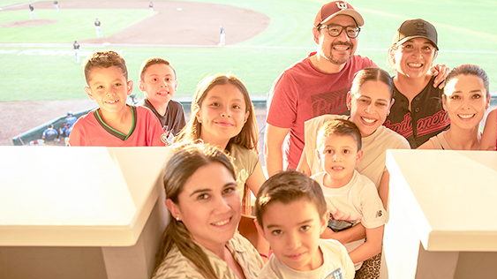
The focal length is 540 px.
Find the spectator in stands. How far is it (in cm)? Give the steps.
Position in the image: (316, 82)
Endpoints: (267, 167), (360, 15)
Size in the image = sqrt((360 - 267)**2 + (167 - 15)**2) = 178 px
Actual size ~ 67.9 cm
Distance from the camera = focal length * actual size / size in the image = 540 * 67.9 / 178 = 206.0 cm
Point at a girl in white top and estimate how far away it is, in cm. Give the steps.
Position in the image: (230, 137)
Endpoints: (211, 75), (266, 257)
Size in the image = sqrt((266 - 211)**2 + (257 - 75)**2) = 190 px
Actual size ~ 59.1 cm
Distance from the camera = focal length * actual size / size in the image = 540 * 59.1 / 190 = 168.0 cm
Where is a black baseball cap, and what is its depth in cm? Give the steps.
Position in the image: (416, 32)
Endpoints: (395, 32), (435, 32)
Size in the image = 435 - 395 = 40 px
Actual size ~ 14.0 cm
Distance from the camera = focal length * actual size / size in the image = 540 * 14.0 / 40 = 189.0 cm
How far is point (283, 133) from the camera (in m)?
2.124
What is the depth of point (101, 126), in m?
1.968
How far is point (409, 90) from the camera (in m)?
1.933
